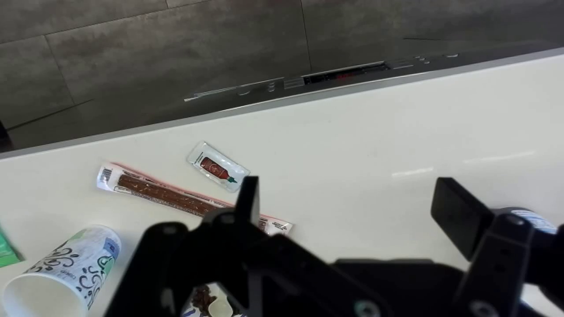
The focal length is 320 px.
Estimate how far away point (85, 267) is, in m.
0.371
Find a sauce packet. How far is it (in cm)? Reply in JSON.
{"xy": [210, 162], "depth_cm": 40.5}
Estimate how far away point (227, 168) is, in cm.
40.9
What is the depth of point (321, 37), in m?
1.149
